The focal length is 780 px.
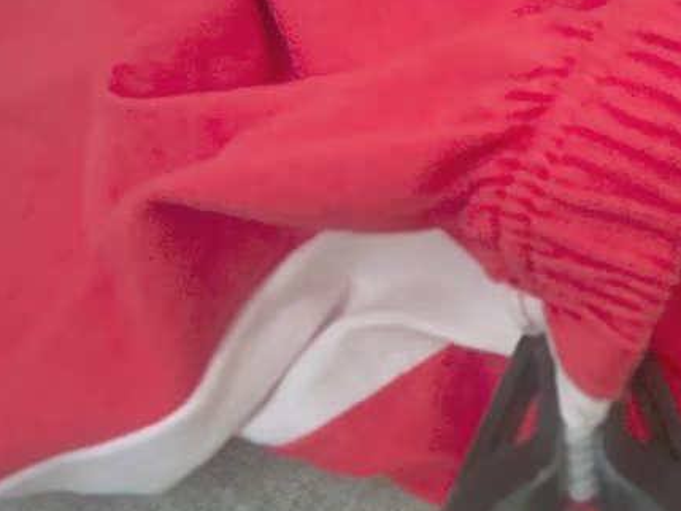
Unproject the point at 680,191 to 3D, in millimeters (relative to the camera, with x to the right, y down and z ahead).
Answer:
(34, -7, 75)

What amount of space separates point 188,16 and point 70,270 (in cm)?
5.1

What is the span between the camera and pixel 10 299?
0.553ft

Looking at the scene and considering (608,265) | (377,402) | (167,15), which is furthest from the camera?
(167,15)

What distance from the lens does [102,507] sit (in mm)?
146

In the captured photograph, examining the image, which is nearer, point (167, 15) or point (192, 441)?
point (192, 441)

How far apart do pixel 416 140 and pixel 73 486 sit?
0.293 feet

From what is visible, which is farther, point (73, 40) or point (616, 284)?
point (73, 40)

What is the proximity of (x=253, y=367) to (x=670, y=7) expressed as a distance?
78 millimetres

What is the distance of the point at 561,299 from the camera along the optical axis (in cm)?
8.2

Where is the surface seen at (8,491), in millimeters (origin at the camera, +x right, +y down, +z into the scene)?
(-53, 40, 148)

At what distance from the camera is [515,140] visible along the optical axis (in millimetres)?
84

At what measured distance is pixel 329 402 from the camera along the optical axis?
12.3 cm

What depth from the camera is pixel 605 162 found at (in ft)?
0.254

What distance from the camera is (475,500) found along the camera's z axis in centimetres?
7.4

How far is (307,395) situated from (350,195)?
40 mm

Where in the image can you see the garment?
(226, 89)

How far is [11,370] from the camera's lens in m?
0.153
